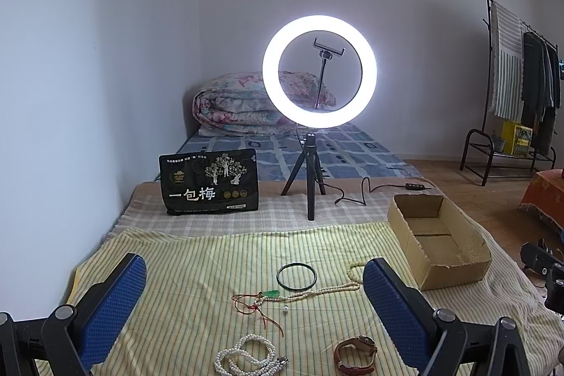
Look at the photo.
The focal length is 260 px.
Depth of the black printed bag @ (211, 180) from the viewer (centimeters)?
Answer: Roughly 62.6 cm from the viewpoint.
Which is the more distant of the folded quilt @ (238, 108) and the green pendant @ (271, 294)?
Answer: The folded quilt is further.
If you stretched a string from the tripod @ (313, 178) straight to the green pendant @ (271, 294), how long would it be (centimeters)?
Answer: That's roughly 31.7 cm.
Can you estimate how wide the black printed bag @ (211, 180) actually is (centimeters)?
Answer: Best guess: 15.0 cm.
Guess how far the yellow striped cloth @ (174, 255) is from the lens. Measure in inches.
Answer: The yellow striped cloth @ (174, 255) sits about 19.2 in away.
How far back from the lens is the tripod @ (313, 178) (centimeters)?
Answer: The depth is 62.5 cm.
